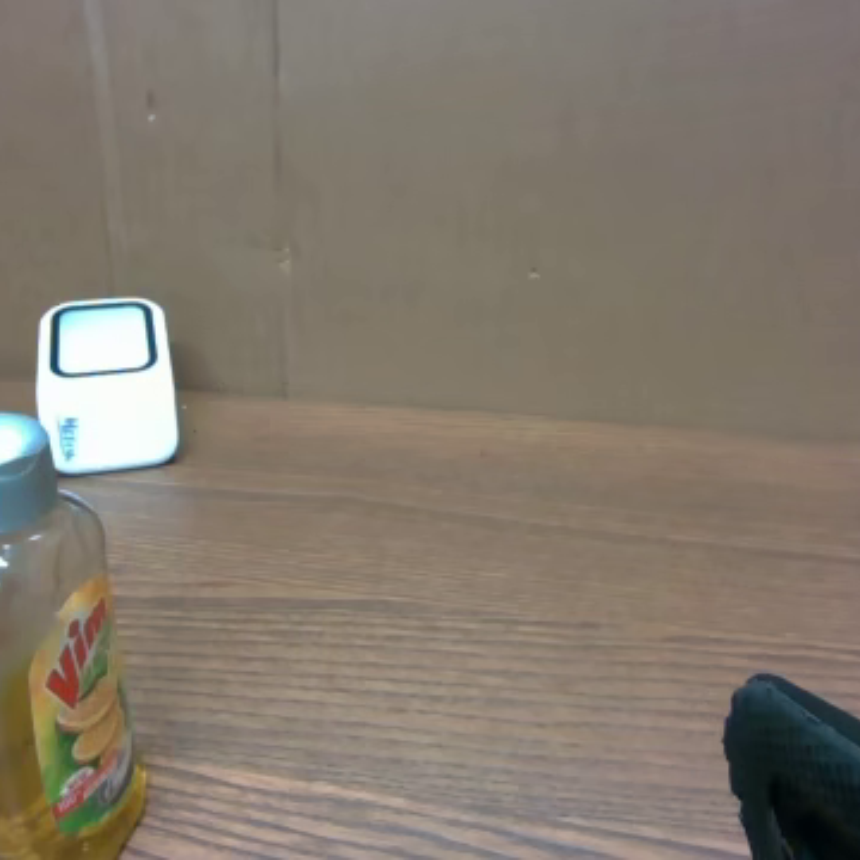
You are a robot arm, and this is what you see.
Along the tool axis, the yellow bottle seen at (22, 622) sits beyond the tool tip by 0.108 metres.
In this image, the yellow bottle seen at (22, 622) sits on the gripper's left.
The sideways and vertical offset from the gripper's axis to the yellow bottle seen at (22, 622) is 0.098 metres to the left and 0.074 metres down.
